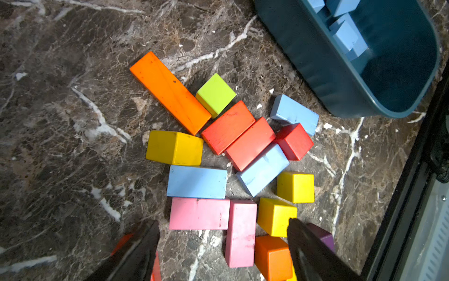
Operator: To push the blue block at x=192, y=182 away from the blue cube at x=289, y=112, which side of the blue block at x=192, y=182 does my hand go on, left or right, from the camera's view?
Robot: right
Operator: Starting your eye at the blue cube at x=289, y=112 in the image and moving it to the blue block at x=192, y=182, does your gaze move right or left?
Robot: left
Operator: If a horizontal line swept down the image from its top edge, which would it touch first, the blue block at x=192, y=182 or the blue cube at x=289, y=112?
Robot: the blue cube
